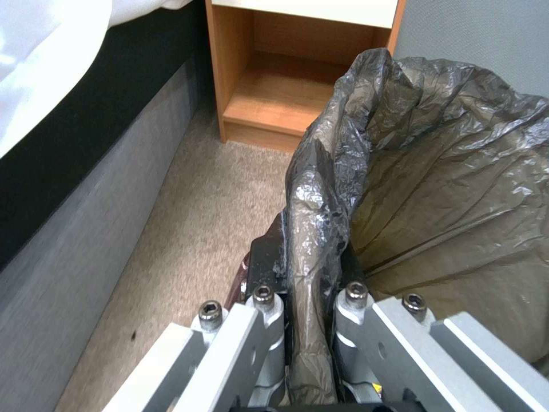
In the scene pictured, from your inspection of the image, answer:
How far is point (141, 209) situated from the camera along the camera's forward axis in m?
0.612

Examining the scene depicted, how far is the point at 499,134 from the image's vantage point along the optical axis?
0.192 metres

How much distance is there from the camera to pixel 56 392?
1.441 feet

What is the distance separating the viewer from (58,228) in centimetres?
40.6

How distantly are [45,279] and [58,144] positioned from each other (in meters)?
0.144

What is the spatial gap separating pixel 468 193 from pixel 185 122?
28.74 inches

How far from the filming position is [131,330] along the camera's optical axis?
511 millimetres

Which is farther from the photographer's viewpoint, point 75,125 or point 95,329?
point 95,329

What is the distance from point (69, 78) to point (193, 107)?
553mm

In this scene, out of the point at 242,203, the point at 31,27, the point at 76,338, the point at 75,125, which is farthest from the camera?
the point at 242,203

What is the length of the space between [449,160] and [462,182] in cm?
1.6

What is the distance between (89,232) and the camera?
45.8 centimetres

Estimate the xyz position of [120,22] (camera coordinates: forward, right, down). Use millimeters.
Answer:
(415, -231, -210)

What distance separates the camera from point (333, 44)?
0.891 meters

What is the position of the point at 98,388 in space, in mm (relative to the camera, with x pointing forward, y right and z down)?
(459, -292, 226)

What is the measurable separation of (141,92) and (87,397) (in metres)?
0.409

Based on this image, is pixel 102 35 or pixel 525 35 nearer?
pixel 102 35

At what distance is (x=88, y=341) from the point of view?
49.8 cm

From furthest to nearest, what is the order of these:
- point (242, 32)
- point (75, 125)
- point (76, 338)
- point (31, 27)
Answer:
point (242, 32) > point (76, 338) > point (75, 125) > point (31, 27)

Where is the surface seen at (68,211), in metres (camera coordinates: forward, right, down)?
(0.422, -0.315, 0.004)

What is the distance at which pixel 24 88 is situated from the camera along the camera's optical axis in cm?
27.1

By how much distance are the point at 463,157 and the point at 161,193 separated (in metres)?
0.641

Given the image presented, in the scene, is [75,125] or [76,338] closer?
[75,125]
